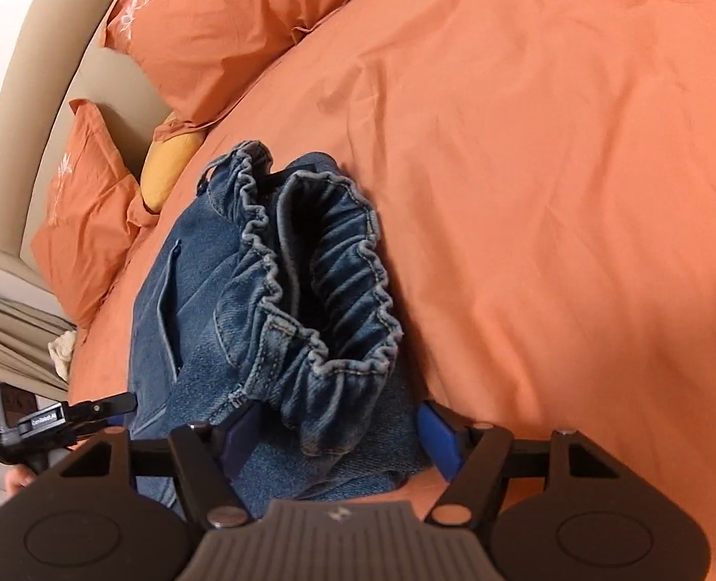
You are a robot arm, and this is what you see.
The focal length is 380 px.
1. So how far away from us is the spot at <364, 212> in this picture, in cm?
17.9 centimeters
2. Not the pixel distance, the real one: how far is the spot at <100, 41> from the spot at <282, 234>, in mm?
893 millimeters
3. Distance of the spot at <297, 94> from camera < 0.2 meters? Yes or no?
no
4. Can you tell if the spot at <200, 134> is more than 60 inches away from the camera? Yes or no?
no
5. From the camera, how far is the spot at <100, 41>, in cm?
58.1 centimeters
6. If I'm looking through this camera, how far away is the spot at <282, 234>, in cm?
15.2 centimeters
